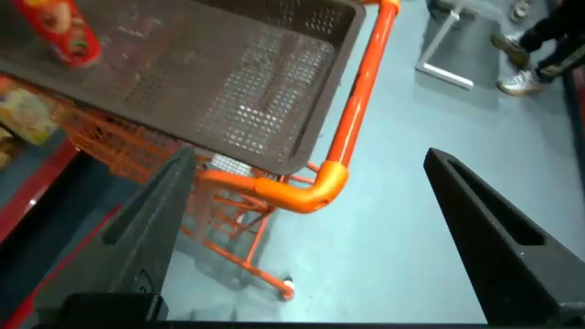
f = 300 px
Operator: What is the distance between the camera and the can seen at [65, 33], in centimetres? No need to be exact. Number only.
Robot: 43
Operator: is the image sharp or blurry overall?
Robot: Somewhat blurry
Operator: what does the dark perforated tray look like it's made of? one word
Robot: Plastic
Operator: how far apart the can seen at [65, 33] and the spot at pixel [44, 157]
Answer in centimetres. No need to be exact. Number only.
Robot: 38
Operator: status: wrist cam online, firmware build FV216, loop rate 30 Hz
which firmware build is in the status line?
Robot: FV216
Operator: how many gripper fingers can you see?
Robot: Two
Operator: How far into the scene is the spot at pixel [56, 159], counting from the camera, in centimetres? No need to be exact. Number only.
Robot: 68
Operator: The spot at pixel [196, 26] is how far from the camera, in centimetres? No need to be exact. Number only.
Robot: 54
